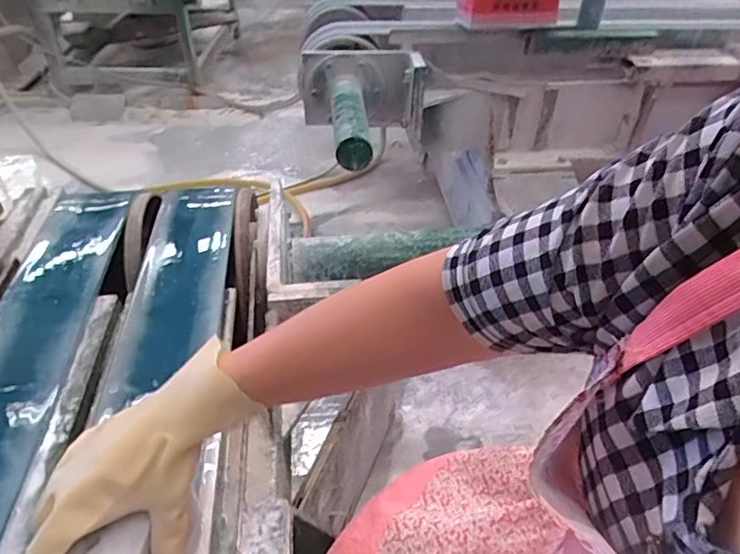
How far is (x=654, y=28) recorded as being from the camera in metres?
1.655

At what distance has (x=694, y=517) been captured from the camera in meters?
0.204

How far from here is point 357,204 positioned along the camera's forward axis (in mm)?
2336

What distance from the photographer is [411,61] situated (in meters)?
1.607

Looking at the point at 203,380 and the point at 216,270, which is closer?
the point at 203,380

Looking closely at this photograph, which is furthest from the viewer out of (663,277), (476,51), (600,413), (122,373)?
(476,51)

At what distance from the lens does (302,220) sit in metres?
2.202

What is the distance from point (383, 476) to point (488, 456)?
0.767 m

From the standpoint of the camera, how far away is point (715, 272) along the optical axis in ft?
0.717

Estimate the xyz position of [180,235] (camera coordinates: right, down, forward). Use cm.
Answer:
(-27.3, -6.0, 78.5)

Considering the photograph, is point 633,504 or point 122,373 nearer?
point 633,504

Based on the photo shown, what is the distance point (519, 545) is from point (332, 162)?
2.196m

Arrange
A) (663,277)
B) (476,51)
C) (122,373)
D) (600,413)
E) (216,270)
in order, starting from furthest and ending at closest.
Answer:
(476,51), (216,270), (122,373), (600,413), (663,277)

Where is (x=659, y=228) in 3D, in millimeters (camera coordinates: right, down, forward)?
(131, -22, 248)

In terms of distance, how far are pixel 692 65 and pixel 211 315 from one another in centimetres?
165.9

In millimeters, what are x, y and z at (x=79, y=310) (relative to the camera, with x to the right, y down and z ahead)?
(-359, 41, 674)

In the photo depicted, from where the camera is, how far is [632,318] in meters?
0.260

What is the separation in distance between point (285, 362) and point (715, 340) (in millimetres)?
254

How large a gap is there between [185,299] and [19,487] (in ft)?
0.873

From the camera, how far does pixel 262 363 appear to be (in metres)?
0.375

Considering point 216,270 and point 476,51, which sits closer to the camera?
point 216,270

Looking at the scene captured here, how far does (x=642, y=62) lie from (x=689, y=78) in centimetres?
16.8

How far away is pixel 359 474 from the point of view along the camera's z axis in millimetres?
1290
